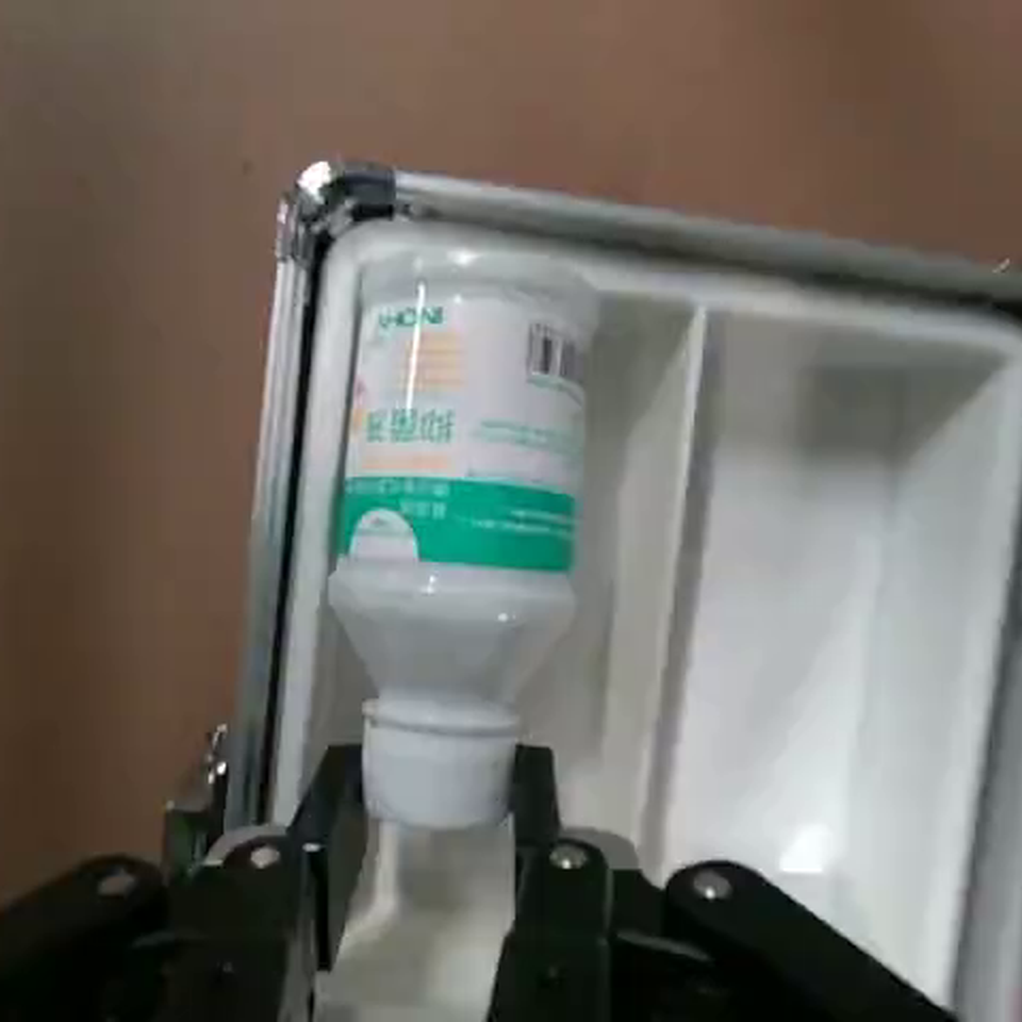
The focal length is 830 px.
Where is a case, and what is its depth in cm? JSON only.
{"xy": [818, 665], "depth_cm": 19.8}
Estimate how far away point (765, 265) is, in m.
0.156
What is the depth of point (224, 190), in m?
0.253
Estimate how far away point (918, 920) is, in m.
0.170
